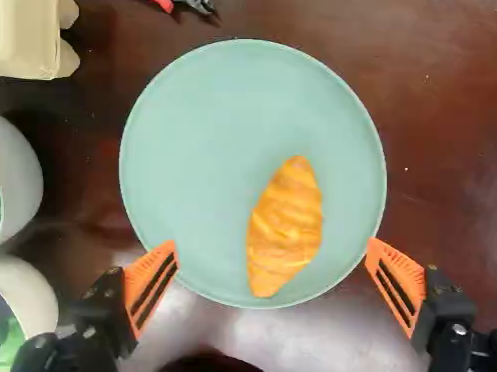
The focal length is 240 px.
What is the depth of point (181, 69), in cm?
20.9
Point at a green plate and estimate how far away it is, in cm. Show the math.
Pixel: (192, 138)
Edge pixels: (156, 76), (351, 271)
Size in the image = sqrt((351 - 156)^2 + (271 - 76)^2) = 276 px
Actual size: about 25.5 cm
Distance = focal length * actual size / size in the image = 240 * 25.5 / 276 = 22.2 cm
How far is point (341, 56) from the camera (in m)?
0.202
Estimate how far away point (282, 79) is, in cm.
20.1
